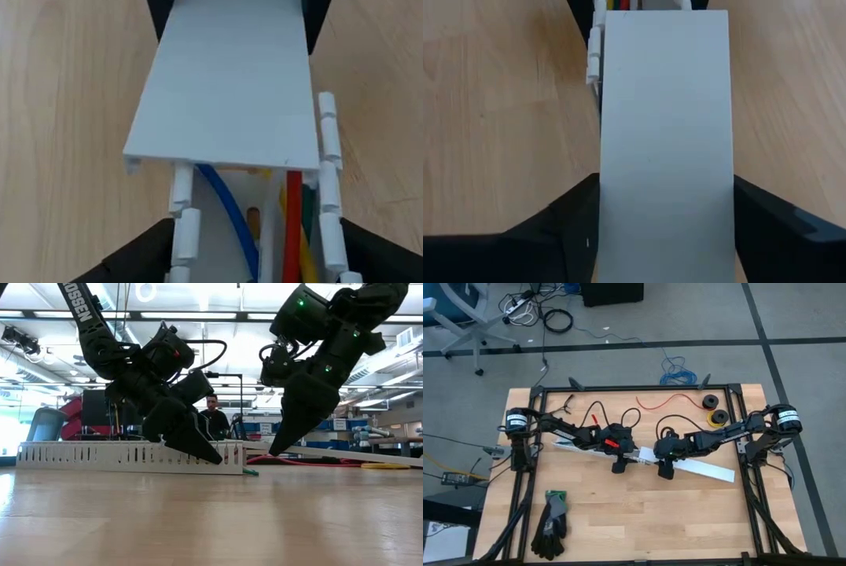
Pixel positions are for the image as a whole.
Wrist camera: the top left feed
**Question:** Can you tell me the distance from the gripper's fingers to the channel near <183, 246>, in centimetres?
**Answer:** 3.4 centimetres

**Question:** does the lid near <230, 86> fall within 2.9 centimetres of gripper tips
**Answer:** no

